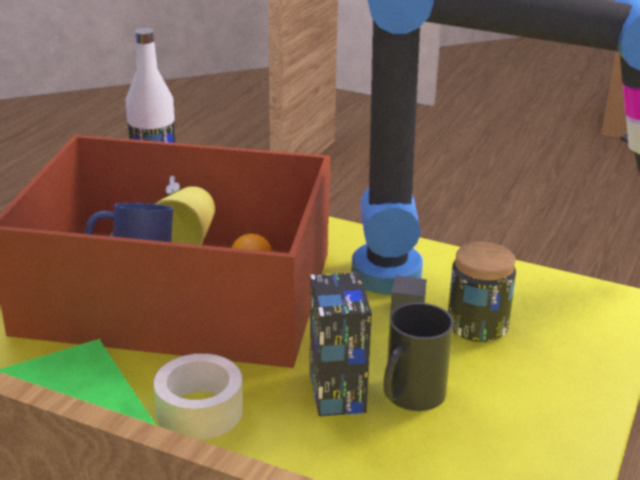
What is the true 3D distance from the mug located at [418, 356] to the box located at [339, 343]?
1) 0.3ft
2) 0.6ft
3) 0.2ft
1)

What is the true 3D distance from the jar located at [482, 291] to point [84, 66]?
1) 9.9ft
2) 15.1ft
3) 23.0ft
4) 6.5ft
1)

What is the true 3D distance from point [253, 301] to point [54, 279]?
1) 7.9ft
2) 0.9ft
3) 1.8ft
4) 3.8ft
2)

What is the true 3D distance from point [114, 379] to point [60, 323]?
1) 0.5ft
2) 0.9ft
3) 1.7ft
1)

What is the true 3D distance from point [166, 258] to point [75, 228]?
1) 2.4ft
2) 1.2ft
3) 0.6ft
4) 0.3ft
2)

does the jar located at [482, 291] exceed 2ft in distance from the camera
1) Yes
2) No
1)

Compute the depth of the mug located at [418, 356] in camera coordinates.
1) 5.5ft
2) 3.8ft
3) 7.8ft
2)

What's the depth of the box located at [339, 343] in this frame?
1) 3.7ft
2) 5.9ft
1)

